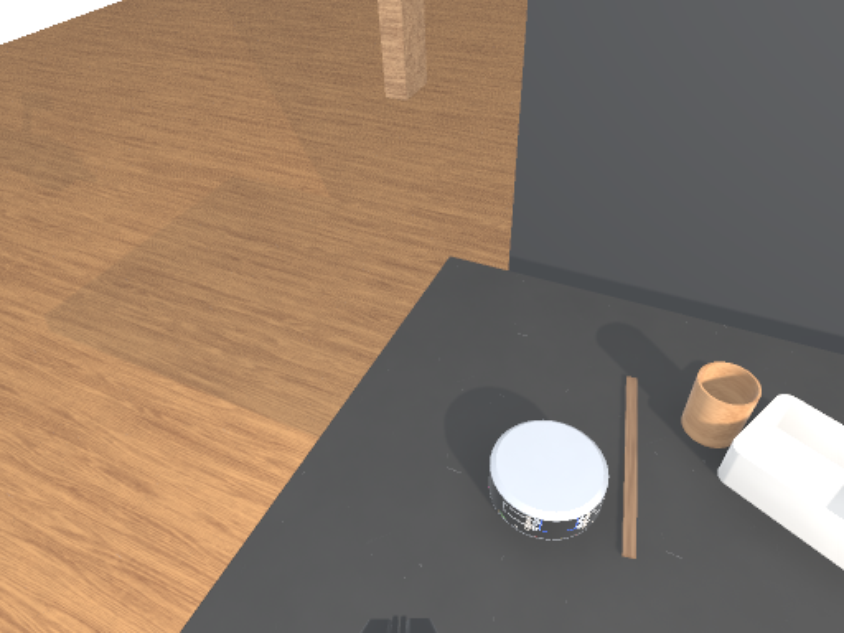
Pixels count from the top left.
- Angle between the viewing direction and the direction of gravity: 47 degrees
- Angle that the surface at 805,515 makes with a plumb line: 0 degrees
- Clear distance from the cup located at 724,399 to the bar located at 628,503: 3.6 centimetres
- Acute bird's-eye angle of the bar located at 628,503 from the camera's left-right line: 75 degrees
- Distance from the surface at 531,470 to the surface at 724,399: 18.8 centimetres
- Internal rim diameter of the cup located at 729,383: 4.2 centimetres
